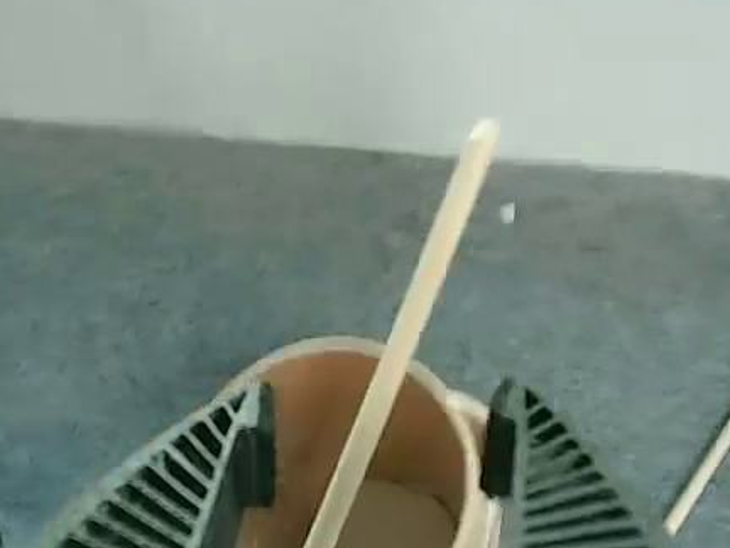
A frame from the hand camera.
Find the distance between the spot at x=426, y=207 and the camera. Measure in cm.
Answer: about 48.1cm
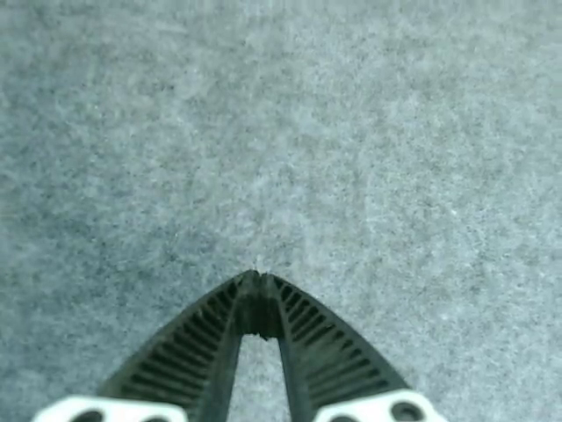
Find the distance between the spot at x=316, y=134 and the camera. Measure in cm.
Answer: about 17.3cm
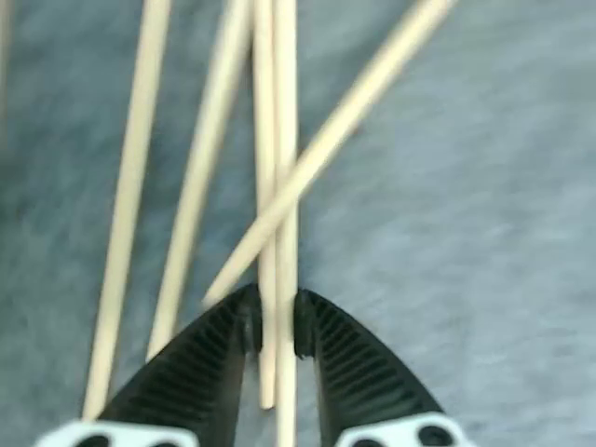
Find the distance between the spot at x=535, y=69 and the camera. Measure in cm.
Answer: about 12.7cm
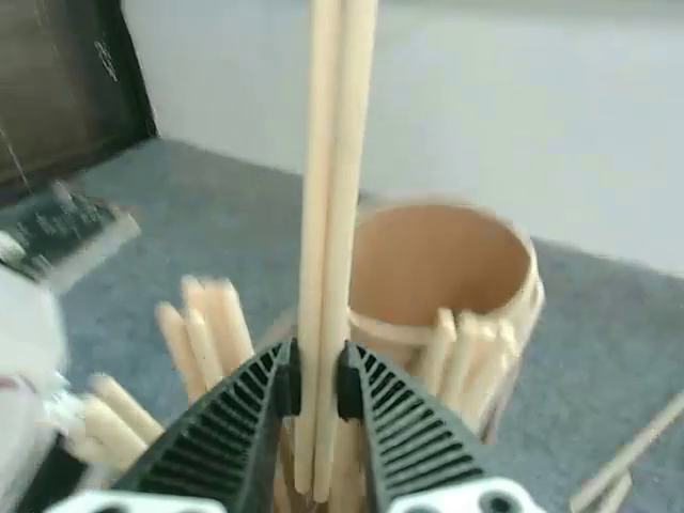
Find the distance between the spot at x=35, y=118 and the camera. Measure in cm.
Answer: about 59.1cm
